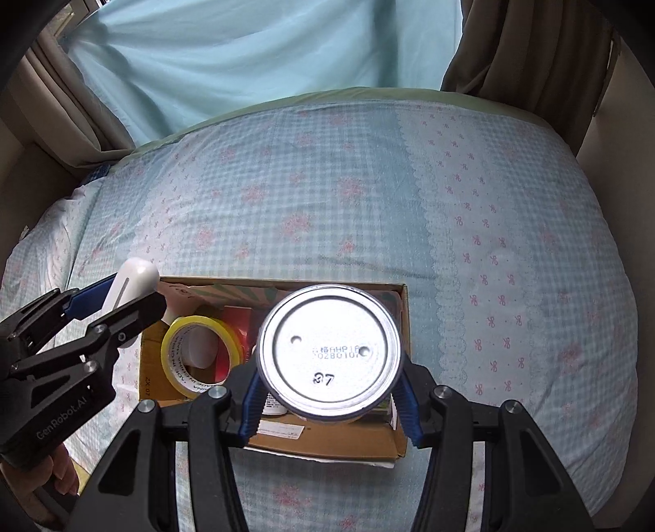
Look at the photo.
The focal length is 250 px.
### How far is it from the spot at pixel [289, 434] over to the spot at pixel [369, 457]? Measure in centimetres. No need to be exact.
8 cm

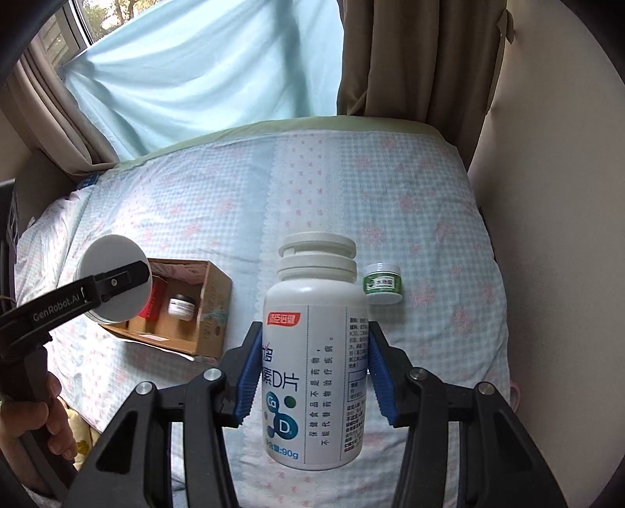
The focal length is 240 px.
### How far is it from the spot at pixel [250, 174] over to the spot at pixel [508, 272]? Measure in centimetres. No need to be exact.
74 cm

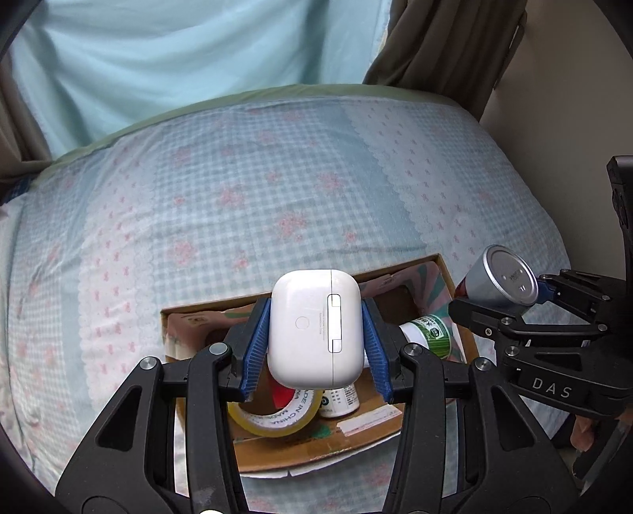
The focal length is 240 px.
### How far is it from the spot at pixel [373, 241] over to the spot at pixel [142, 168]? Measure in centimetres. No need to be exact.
46 cm

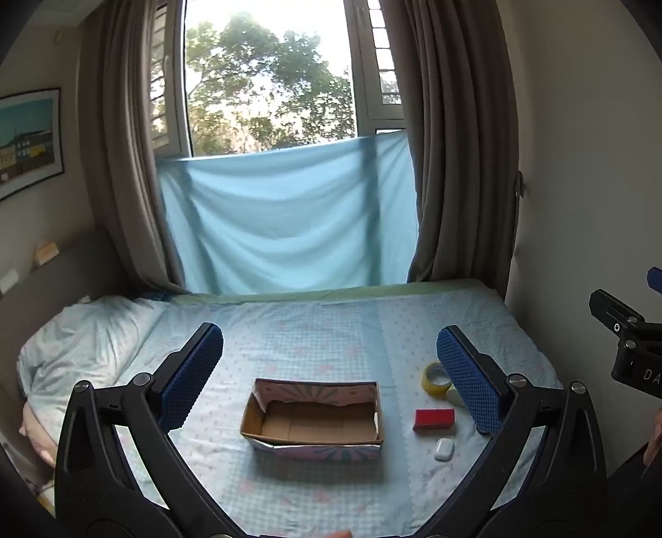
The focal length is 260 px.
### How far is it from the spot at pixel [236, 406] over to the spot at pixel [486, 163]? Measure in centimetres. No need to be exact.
122 cm

